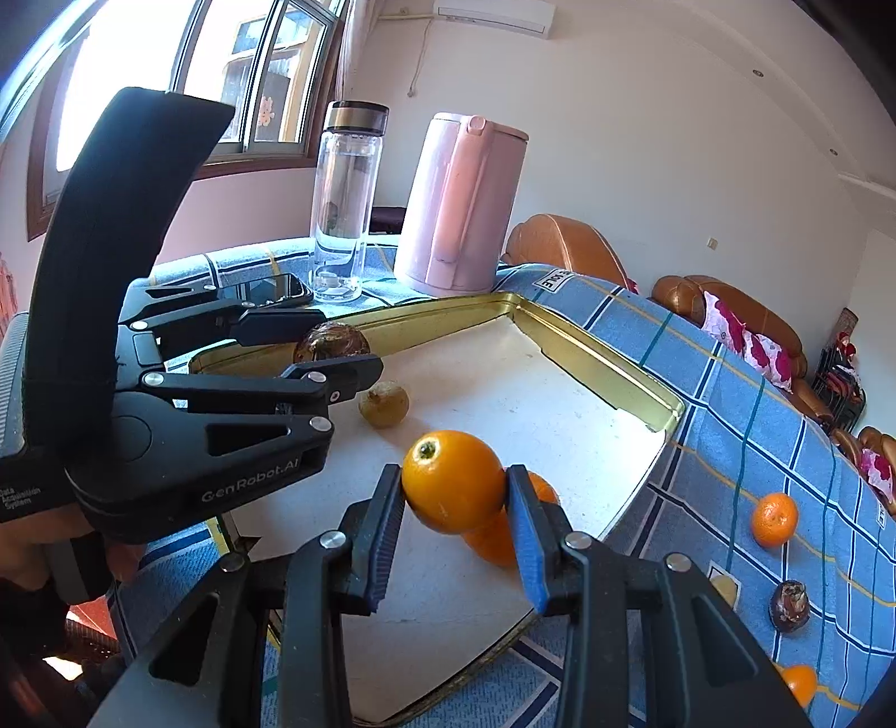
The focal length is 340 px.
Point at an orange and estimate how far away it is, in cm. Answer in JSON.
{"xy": [452, 476], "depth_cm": 9.8}
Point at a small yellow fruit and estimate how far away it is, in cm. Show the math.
Position in the image: (384, 405)
Opposite edges: (365, 418), (404, 390)
Size in the image = sqrt((404 - 365)**2 + (418 - 390)**2) = 48 px
Actual size ~ 2.9 cm
Distance from the camera = focal length * actual size / size in the image = 340 * 2.9 / 48 = 20.5 cm
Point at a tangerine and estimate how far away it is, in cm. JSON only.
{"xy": [493, 542], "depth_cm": 13.1}
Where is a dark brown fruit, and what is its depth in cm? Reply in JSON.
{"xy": [334, 340], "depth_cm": 15.9}
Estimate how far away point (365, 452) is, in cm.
18.6
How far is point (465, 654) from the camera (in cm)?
10.6
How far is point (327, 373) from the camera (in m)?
0.133
